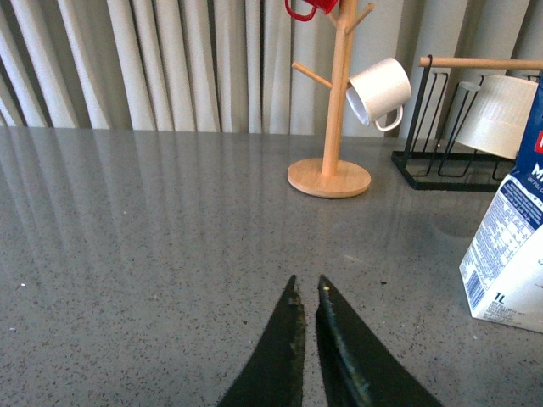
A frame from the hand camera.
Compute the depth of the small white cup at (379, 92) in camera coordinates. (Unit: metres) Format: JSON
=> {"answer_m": 0.434}
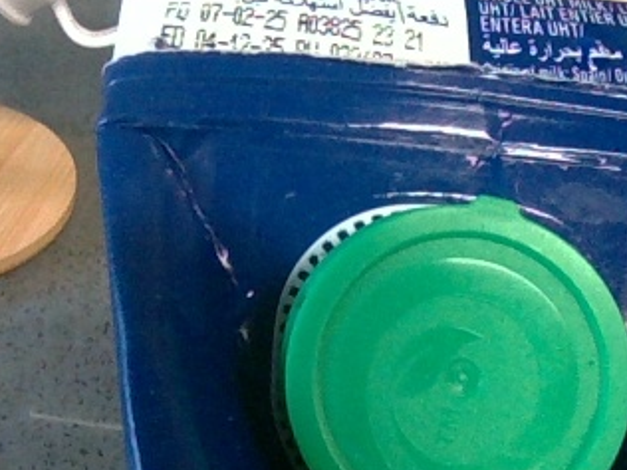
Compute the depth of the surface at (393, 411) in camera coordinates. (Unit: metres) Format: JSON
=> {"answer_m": 0.066}
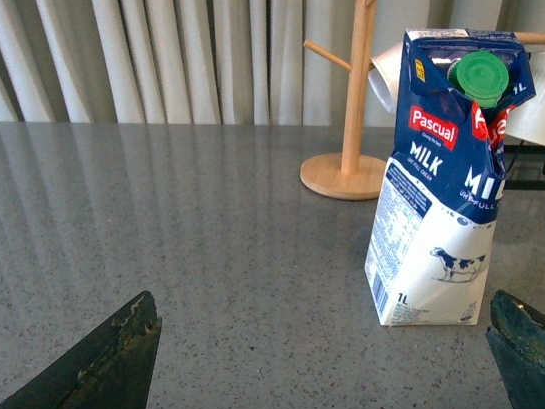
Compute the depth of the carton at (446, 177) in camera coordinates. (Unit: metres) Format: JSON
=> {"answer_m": 0.239}
